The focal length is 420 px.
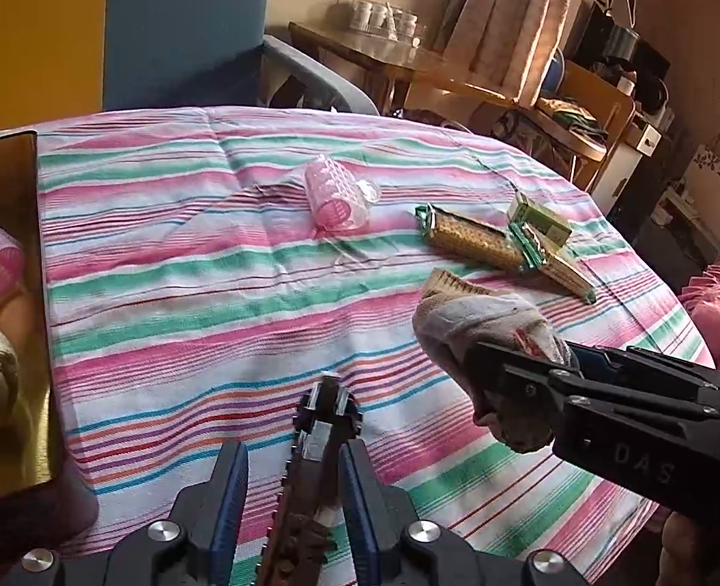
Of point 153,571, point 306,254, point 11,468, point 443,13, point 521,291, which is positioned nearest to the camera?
point 153,571

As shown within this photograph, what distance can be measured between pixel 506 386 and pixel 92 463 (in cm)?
17.4

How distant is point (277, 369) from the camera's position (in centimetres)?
20.4

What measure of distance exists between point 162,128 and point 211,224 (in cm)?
17.7

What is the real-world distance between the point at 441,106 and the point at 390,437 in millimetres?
1600

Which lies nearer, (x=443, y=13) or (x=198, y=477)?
(x=198, y=477)

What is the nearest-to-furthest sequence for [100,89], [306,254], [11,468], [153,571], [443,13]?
[153,571]
[11,468]
[306,254]
[100,89]
[443,13]

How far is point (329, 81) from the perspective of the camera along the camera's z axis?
683 mm

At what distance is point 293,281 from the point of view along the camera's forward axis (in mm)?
259

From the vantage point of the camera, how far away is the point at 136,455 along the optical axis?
5.81 inches

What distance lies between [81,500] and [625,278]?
57.0 centimetres

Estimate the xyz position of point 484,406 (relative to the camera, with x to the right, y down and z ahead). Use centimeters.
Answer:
(5.7, 4.9, 17.8)

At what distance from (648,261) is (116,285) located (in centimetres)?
259.1

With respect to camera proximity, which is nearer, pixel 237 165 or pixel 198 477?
pixel 198 477

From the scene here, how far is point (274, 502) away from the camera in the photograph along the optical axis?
153 mm

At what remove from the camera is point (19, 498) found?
7.8 centimetres

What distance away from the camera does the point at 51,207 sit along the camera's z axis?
24.2cm

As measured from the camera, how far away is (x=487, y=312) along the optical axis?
0.186m

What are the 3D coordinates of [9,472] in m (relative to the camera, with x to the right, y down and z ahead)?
(-0.143, 0.072, 0.117)

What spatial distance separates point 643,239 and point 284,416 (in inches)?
100.01

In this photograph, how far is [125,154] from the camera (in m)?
0.316

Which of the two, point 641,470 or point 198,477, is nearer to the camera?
point 641,470

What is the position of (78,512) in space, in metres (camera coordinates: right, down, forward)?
(-0.095, 0.075, 0.106)
